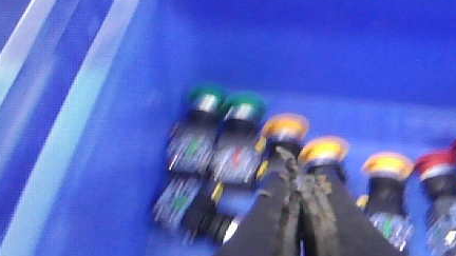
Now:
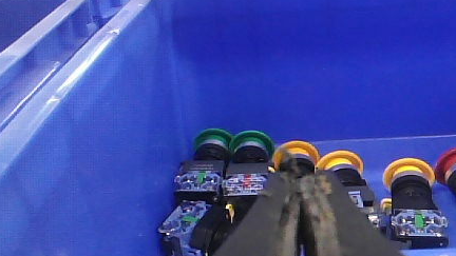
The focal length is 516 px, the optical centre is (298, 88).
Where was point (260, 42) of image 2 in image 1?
[262, 13]
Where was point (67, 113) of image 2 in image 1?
[66, 186]
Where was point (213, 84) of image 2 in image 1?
[210, 41]
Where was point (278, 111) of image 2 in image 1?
[273, 70]
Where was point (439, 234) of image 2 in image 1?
[402, 245]
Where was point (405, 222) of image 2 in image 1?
hidden
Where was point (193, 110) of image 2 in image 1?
[188, 63]
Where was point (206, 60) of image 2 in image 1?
[204, 20]
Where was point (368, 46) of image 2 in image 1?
[375, 31]
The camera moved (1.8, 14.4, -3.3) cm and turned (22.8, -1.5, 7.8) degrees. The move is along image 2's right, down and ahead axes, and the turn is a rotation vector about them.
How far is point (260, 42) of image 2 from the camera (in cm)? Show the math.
In image 1: (262, 13)
Lens distortion: small
With the camera's turn undone = (262, 13) rotated by (-22.8, 1.5, -7.8) degrees = (279, 226)
Parallax in y = 226 - 42 = 184 px
Pixels from centre = 226 - 88 = 138 px
Depth = (focal length × move down - pixels from centre × move ahead) / parallax = (516 × 14.4 - 138 × (-3.3)) / 184 = (7430.4 - (-455.4)) / 184 = 7885.8 / 184 = 42.9 cm
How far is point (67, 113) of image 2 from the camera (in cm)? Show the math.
In image 1: (66, 186)
Lens distortion: small
With the camera's turn undone = (66, 186) rotated by (-22.8, 1.5, -7.8) degrees = (73, 465)
Parallax in y = 465 - 113 = 352 px
Pixels from centre = 465 - 88 = 377 px
Depth = (focal length × move down - pixels from centre × move ahead) / parallax = (516 × 14.4 - 377 × (-3.3)) / 352 = (7430.4 - (-1244.1)) / 352 = 8674.5 / 352 = 24.6 cm
